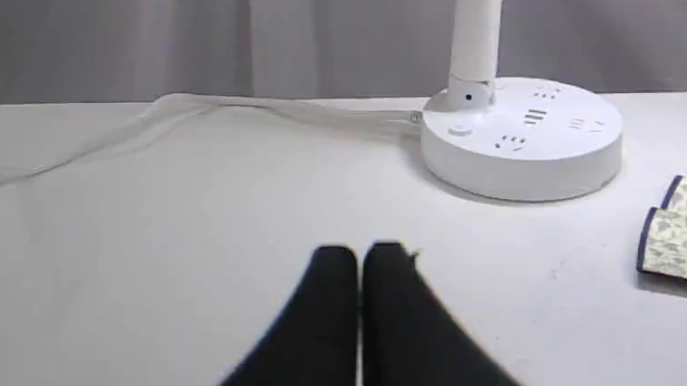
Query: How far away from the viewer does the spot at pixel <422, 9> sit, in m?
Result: around 1.379 m
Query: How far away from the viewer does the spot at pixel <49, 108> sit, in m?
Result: around 0.715 m
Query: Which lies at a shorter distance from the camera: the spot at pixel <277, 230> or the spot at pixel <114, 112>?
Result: the spot at pixel <277, 230>
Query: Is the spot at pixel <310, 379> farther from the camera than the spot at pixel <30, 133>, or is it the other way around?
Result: the spot at pixel <30, 133>
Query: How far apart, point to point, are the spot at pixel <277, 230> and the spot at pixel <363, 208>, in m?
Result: around 0.061 m
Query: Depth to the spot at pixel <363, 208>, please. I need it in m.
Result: around 0.549 m
